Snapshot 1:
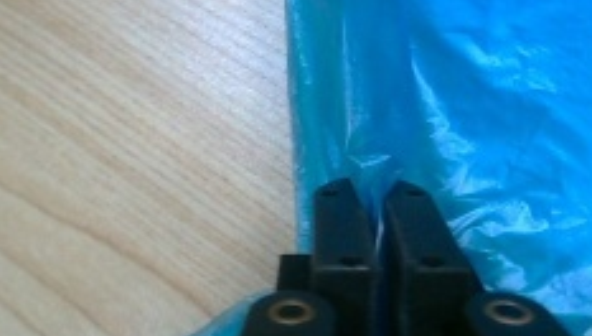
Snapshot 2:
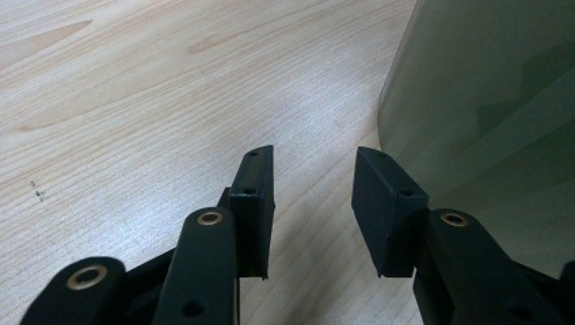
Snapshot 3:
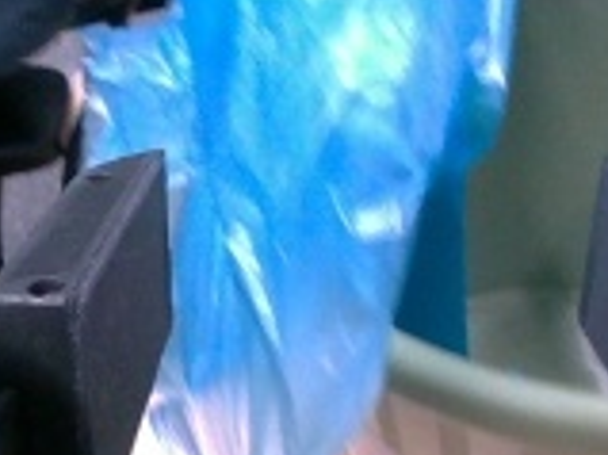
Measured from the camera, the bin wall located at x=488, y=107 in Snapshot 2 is 2.7 inches away.
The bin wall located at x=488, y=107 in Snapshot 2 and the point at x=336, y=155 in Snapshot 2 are 3.2 inches apart.
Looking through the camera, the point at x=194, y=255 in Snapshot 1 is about 4.5 inches away.
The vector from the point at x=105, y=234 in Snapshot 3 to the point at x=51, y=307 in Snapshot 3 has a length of 0.5 inches.
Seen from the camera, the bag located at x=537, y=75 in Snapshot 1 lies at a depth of 4.0 inches.
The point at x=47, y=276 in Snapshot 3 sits 2.9 inches from the camera.
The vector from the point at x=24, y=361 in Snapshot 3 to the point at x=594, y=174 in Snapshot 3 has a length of 12.7 inches.
